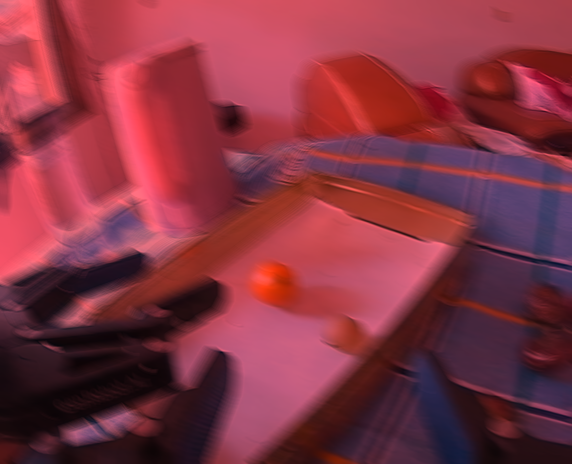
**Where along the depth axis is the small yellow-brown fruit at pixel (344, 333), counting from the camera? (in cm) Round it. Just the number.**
23

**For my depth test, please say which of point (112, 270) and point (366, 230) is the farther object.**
point (366, 230)

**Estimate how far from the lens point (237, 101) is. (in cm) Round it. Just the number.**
236

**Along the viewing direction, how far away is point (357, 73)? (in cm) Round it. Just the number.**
125

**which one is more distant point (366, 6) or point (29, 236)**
point (366, 6)

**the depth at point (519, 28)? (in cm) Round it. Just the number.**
198

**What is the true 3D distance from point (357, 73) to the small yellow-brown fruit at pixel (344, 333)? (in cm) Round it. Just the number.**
125

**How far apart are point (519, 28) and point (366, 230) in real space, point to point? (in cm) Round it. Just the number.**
288

